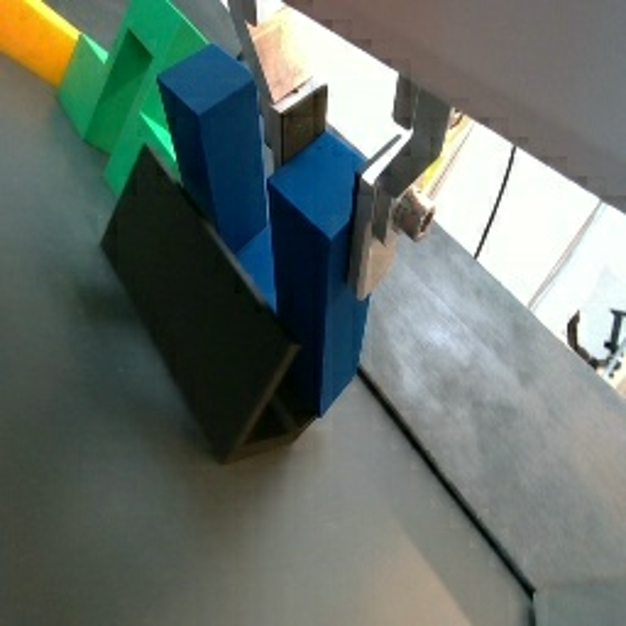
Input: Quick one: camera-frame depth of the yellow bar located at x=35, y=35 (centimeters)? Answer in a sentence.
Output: Looking through the camera, the yellow bar located at x=35, y=35 is about 30.4 centimeters away.
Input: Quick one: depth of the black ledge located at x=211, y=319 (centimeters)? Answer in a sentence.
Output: Looking through the camera, the black ledge located at x=211, y=319 is about 16.3 centimeters away.
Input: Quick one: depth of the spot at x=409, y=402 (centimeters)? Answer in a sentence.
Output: Looking through the camera, the spot at x=409, y=402 is about 36.0 centimeters away.
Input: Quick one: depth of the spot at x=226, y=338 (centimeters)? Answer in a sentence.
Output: Looking through the camera, the spot at x=226, y=338 is about 15.8 centimeters away.
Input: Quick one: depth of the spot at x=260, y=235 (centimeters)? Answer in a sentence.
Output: Looking through the camera, the spot at x=260, y=235 is about 20.4 centimeters away.
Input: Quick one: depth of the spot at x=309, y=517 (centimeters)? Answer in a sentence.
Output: Looking through the camera, the spot at x=309, y=517 is about 17.2 centimeters away.
